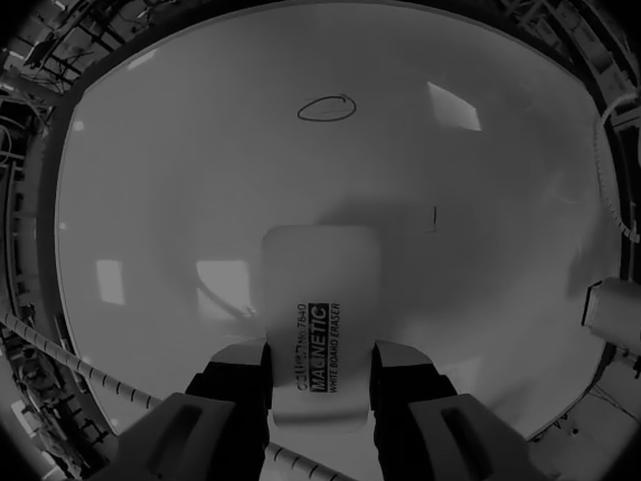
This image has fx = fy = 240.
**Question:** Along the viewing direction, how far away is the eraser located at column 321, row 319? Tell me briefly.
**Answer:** I'd say 8.9cm.

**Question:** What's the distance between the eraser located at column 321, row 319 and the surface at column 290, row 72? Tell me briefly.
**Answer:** Around 17.7cm.

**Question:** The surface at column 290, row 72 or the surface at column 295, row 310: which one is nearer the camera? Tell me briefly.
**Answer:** Pretty sure it's the surface at column 295, row 310.

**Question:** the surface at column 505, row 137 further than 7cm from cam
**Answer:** yes

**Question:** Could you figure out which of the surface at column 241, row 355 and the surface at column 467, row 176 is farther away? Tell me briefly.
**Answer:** I'd go with the surface at column 467, row 176.

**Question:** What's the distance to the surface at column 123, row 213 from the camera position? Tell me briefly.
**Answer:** Close to 15.9cm.

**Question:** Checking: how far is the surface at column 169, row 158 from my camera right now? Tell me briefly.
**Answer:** About 15.6cm.

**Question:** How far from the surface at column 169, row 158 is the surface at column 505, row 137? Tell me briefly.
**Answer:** Best guess: 28.7cm.

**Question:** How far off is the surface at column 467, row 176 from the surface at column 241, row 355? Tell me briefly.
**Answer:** Close to 18.2cm.

